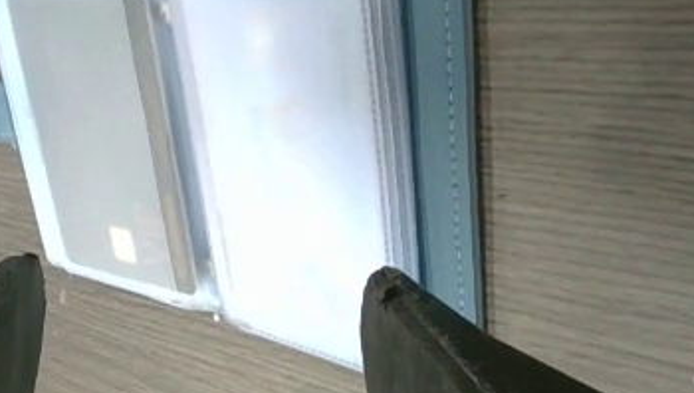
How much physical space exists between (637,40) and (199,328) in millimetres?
155

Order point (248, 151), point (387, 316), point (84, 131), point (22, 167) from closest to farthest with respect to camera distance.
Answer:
point (387, 316) < point (248, 151) < point (84, 131) < point (22, 167)

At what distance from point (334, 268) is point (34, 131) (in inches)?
4.25

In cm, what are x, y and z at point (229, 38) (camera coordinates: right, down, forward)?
(-2.7, -3.6, 19.2)

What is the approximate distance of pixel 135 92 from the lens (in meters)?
0.214

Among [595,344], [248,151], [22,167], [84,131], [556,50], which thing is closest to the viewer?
[556,50]

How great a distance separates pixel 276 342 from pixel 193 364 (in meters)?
0.041

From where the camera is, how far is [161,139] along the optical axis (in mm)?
216

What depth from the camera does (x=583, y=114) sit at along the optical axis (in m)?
0.164

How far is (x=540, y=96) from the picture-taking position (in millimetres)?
167

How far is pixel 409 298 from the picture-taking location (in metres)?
0.127

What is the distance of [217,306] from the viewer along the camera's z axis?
0.236m

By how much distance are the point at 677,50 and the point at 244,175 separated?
0.098 metres

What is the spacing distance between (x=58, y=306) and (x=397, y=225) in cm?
16.9

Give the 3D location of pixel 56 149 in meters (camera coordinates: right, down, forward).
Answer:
(-0.086, -0.014, 0.244)

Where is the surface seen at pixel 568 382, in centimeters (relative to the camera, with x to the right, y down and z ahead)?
(2.4, 2.0, 10.0)

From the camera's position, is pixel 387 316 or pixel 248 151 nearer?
pixel 387 316

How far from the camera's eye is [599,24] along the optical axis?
156 millimetres

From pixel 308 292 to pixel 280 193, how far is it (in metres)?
0.025

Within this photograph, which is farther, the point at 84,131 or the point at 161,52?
the point at 84,131

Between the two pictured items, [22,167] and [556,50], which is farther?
[22,167]

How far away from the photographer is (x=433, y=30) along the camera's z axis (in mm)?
169

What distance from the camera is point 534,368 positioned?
0.102 metres
